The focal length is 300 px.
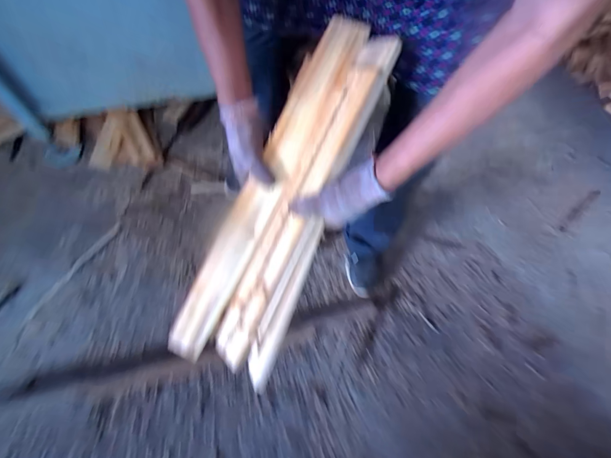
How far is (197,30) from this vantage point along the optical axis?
41.4 cm

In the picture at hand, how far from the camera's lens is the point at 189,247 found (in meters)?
0.893

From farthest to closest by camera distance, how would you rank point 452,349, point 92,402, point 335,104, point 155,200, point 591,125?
point 591,125, point 155,200, point 452,349, point 92,402, point 335,104

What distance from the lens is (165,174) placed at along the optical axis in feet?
3.312

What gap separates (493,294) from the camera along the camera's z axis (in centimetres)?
89.9

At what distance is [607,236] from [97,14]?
168.4 cm

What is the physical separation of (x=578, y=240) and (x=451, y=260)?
46.8cm

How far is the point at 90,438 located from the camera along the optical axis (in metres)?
0.656

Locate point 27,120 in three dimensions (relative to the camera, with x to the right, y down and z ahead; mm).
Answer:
(-736, -286, 777)

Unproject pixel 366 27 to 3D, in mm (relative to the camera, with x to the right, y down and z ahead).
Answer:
(93, -312, 468)

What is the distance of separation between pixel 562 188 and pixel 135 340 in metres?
1.508

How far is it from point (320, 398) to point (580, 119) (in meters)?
1.530

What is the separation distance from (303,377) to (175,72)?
951 mm

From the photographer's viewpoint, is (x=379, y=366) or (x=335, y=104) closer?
(x=335, y=104)

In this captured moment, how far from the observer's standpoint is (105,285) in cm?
81.6

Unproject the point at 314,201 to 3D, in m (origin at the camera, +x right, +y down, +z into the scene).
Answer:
(0.013, -0.040, 0.437)

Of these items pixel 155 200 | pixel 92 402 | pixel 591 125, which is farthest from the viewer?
pixel 591 125

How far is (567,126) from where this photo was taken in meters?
1.292

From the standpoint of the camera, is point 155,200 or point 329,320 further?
point 155,200

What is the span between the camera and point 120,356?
0.733 metres

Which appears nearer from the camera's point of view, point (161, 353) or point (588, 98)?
point (161, 353)

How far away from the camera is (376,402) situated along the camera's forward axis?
29.38 inches

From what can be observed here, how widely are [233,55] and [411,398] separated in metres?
0.845
